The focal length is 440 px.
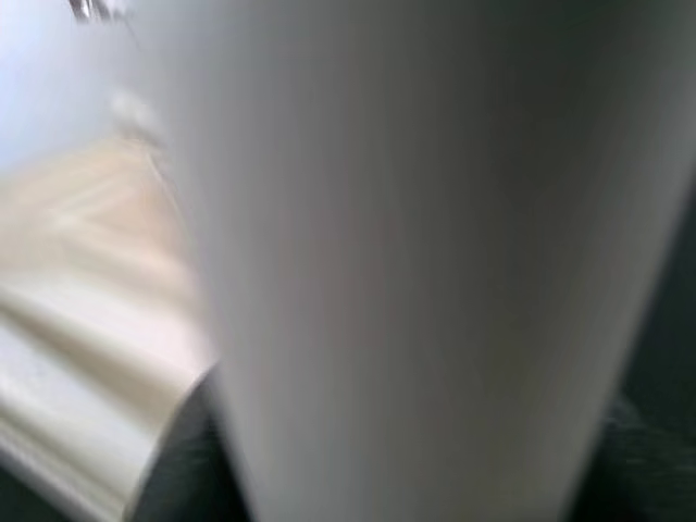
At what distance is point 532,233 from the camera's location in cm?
4.2

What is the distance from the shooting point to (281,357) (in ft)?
0.161

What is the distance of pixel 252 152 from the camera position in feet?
0.142

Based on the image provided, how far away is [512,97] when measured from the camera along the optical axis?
3.9 centimetres

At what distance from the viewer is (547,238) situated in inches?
1.69

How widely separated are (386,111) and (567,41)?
0.055 feet

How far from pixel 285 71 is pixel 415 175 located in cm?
1.6

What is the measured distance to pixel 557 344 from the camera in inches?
1.87

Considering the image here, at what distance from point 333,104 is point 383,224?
0.039ft

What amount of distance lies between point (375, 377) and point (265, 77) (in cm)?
3.2

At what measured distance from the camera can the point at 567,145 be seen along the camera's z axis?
41mm

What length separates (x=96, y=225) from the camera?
0.285 metres

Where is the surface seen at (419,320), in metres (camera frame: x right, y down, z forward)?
(0.007, 0.006, 0.045)

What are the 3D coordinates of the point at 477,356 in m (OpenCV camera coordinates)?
(0.014, 0.010, 0.046)

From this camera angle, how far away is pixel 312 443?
5.1cm

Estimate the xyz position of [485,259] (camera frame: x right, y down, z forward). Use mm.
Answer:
(14, 0, 43)
